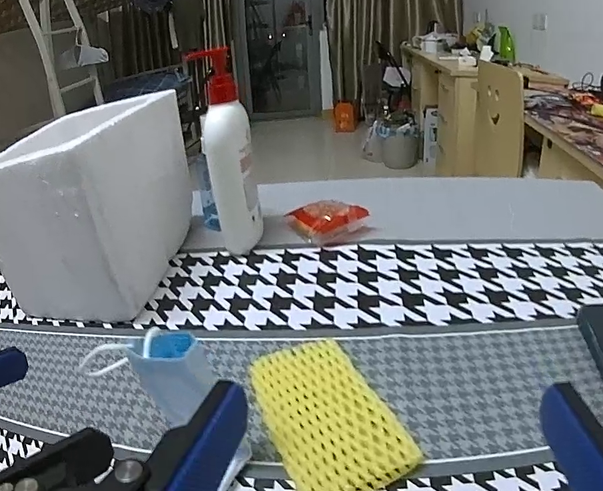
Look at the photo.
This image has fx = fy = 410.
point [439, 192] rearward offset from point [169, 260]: 7.2 cm
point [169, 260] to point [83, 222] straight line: 13.2 cm
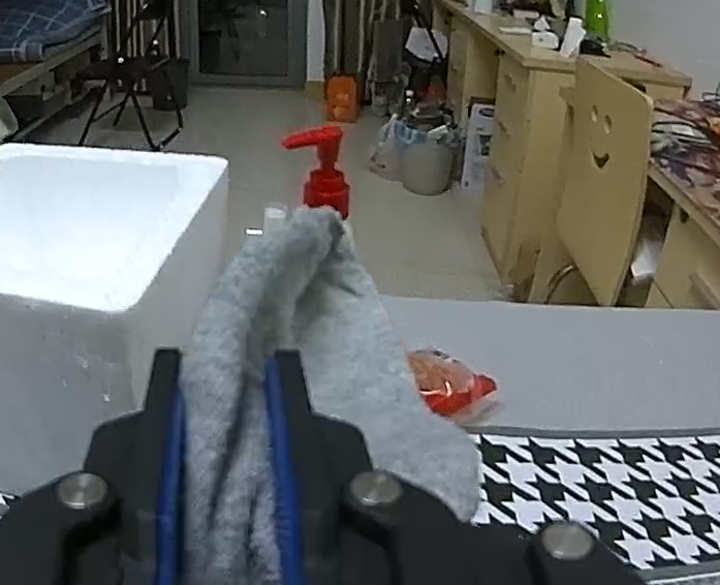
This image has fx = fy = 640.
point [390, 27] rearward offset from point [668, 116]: 194.2 cm
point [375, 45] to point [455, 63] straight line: 73.3 cm
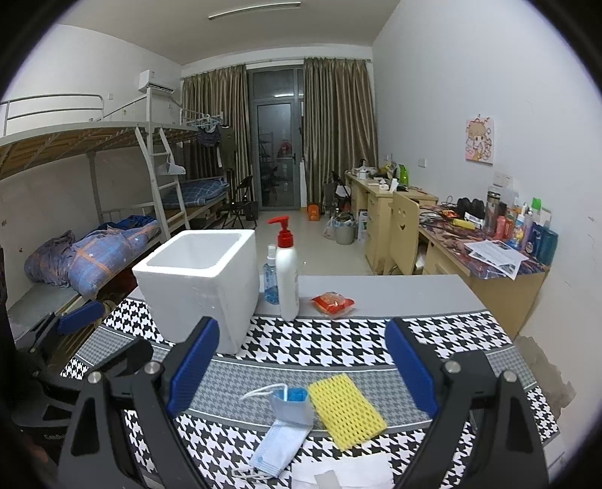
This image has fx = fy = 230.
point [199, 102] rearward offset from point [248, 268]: 265.1 cm
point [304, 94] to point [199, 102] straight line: 181.2 cm
